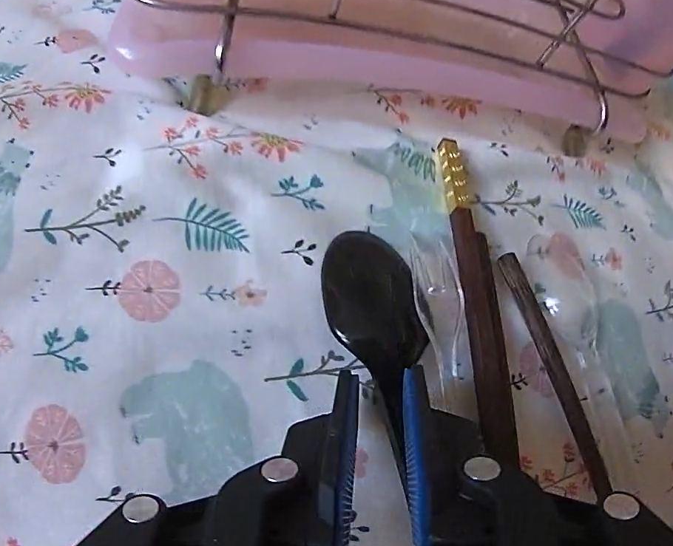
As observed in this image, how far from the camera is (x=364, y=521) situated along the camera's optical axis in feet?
0.390

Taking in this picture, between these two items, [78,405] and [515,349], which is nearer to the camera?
[78,405]

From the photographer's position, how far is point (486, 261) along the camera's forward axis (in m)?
0.156

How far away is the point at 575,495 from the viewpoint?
0.430ft

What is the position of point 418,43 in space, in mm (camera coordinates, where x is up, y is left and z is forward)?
(90, -31, 161)

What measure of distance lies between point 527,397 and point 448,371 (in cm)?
3.3

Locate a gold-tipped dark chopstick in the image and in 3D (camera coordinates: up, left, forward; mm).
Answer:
(472, 296), at (-8, -46, 150)

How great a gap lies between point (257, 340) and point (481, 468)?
8.0 cm

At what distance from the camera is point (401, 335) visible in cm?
13.6

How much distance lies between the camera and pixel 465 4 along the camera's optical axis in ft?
0.596

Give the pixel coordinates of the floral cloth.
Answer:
(83, 237)

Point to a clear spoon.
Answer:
(572, 311)

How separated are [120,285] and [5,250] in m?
0.048

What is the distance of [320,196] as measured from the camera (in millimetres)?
162

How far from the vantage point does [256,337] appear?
13.6 centimetres

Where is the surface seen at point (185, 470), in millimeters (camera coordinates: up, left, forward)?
(-55, 44, 116)

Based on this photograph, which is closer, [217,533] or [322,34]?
[217,533]

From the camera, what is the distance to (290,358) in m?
0.136

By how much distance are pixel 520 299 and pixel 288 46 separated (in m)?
0.126

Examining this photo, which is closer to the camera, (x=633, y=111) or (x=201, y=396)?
(x=201, y=396)
